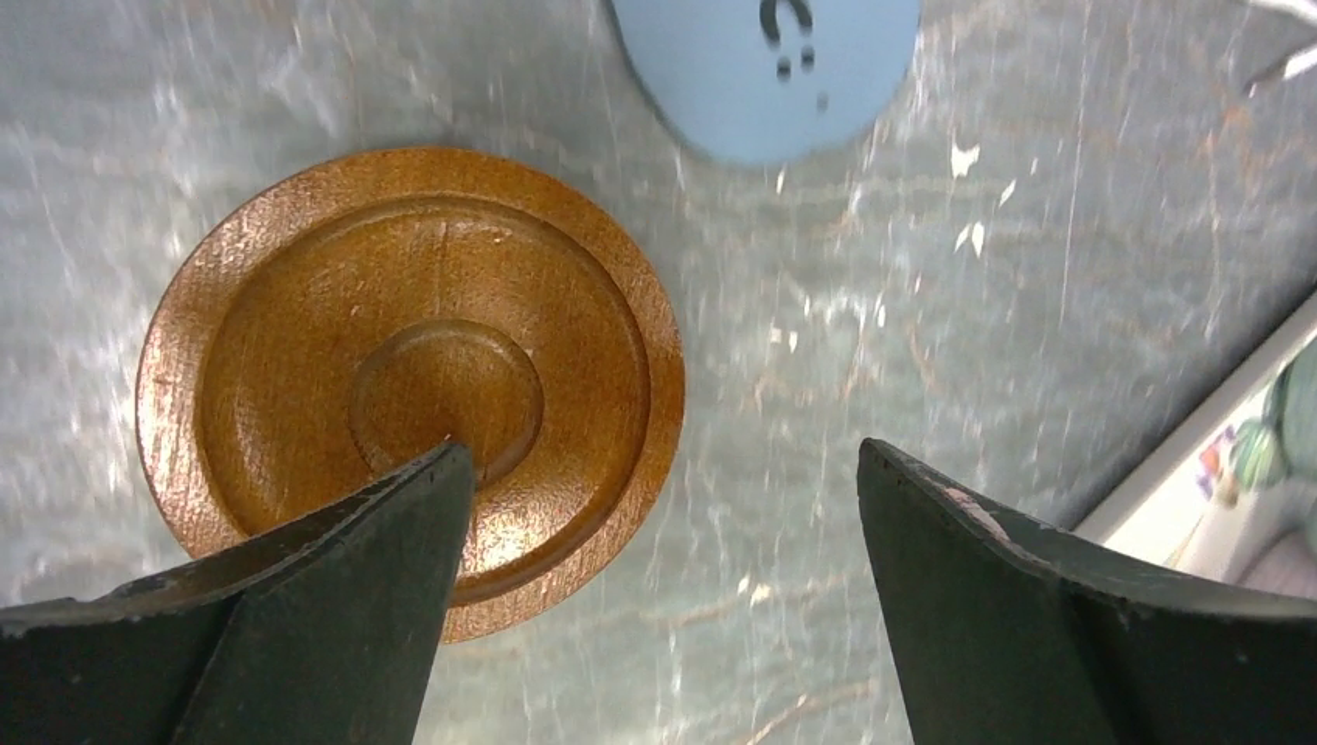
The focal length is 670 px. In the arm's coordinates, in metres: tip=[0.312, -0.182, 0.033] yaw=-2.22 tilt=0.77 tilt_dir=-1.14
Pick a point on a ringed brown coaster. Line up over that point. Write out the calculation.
Ringed brown coaster: pixel (413, 306)
Spot straight below the gripper: (630, 436)
Offset right in the picture ≈ -0.047 m
Offset up in the picture ≈ 0.034 m
Picture right, in the arm's axes = (cos(yaw), sin(yaw)) = (cos(-2.22), sin(-2.22)) = (-0.605, -0.797)
Picture up, in the arm's axes = (-sin(yaw), cos(yaw)) = (0.797, -0.605)
Move = offset right × picture right + offset up × picture up = -0.047 × (-0.605, -0.797) + 0.034 × (0.797, -0.605) = (0.056, 0.017) m
Goal = tip + move = (0.312, -0.182) + (0.056, 0.017) = (0.368, -0.165) m
Distance to move = √(0.056² + 0.017²) = 0.059 m
Lined up to begin with (within 0.02 m)? 0.059 ≥ 0.02, so no
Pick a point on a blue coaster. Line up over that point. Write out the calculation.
Blue coaster: pixel (771, 76)
Spot straight below the gripper: (630, 436)
Offset right in the picture ≈ 0.039 m
Offset up in the picture ≈ 0.086 m
Picture right, in the arm's axes = (cos(yaw), sin(yaw)) = (cos(-2.22), sin(-2.22)) = (-0.605, -0.797)
Picture up, in the arm's axes = (-sin(yaw), cos(yaw)) = (0.797, -0.605)
Move = offset right × picture right + offset up × picture up = 0.039 × (-0.605, -0.797) + 0.086 × (0.797, -0.605) = (0.045, -0.083) m
Goal = tip + move = (0.312, -0.182) + (0.045, -0.083) = (0.357, -0.265) m
Distance to move = √(0.045² + (-0.083)²) = 0.094 m
Lined up to begin with (within 0.02 m)? 0.094 ≥ 0.02, so no
